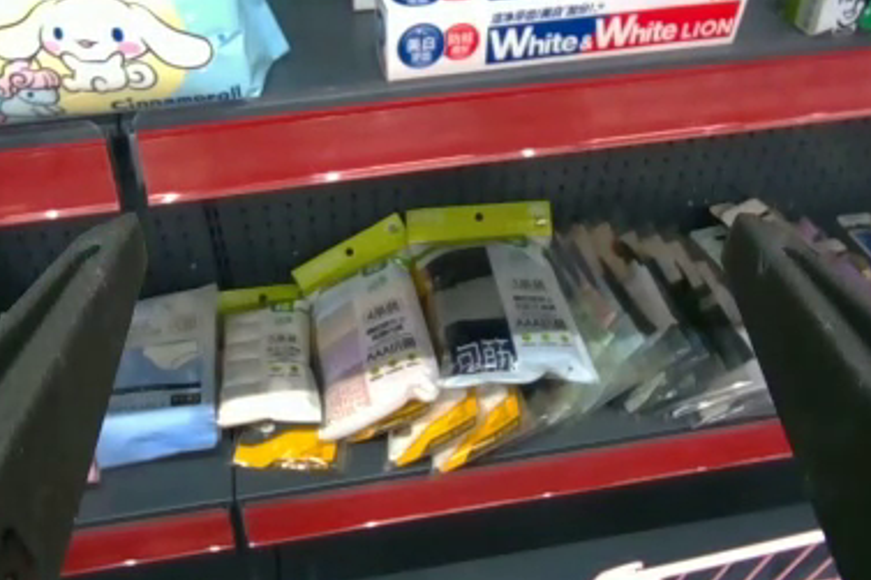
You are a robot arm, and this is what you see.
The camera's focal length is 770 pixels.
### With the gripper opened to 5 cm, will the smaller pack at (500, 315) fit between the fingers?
no

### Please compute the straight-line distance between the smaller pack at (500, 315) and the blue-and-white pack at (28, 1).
It's about 47.1 cm.

